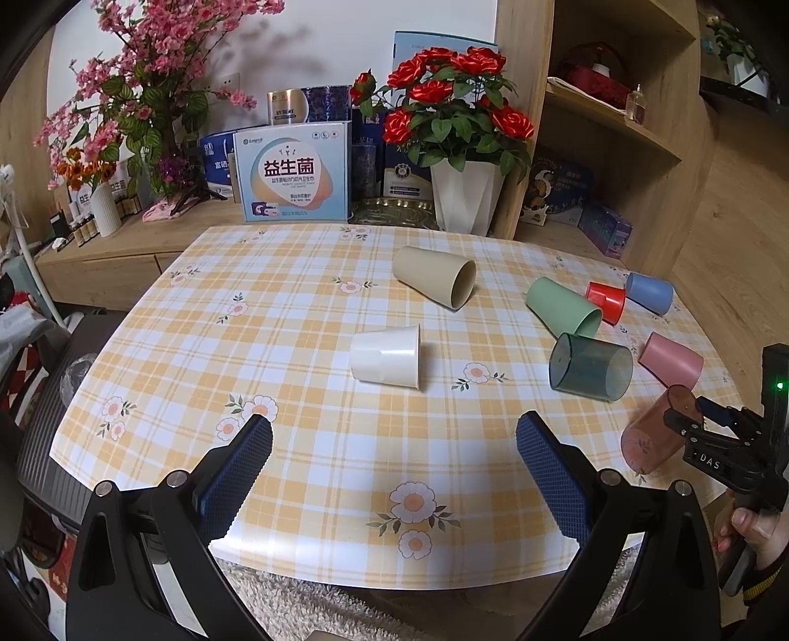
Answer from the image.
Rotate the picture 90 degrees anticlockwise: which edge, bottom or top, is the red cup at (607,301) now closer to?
top
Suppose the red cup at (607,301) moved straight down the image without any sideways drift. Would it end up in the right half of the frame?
yes
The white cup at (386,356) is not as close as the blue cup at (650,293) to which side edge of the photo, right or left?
right
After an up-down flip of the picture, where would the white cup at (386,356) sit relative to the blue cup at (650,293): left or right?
left
